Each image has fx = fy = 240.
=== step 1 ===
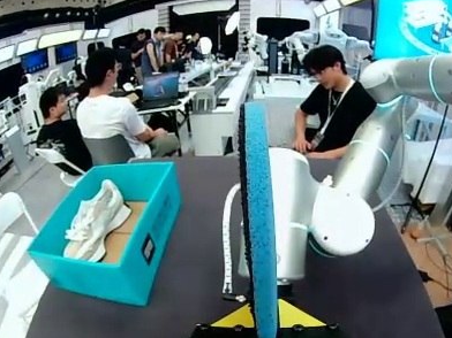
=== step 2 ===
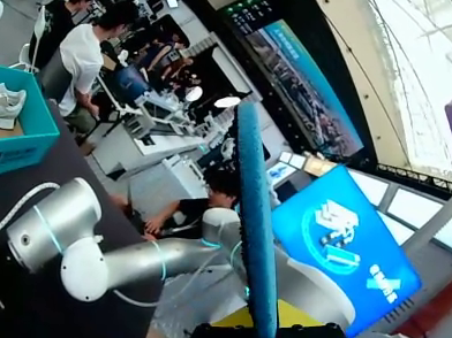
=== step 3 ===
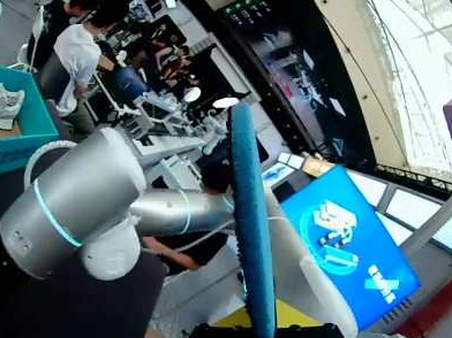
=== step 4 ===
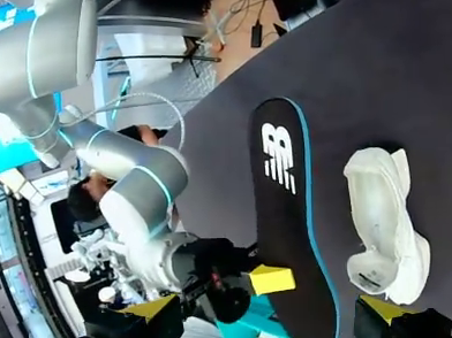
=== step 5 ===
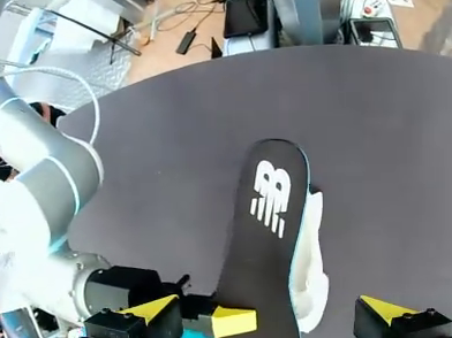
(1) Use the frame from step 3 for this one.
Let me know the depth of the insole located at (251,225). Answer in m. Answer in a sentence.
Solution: Measured from the camera, the insole located at (251,225) is 0.07 m away.
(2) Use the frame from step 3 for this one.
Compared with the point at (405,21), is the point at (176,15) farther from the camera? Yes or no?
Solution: Yes.
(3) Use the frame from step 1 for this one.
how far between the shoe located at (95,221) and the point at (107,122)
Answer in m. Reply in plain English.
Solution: Straight-line distance, the shoe located at (95,221) to the point at (107,122): 0.86 m.
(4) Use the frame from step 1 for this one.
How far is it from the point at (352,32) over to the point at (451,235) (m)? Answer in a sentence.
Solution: The 3D distance between the point at (352,32) and the point at (451,235) comes to 5.13 m.
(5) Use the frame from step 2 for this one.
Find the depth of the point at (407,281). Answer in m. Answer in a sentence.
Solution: The point at (407,281) lies at roughly 1.14 m from the camera.
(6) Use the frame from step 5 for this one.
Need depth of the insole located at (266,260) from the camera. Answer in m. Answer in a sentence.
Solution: The z-distance from the camera to the insole located at (266,260) is 0.19 m.
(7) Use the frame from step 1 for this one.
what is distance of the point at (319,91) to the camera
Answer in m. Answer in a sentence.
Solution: The image puts the point at (319,91) at a depth of 1.42 m.
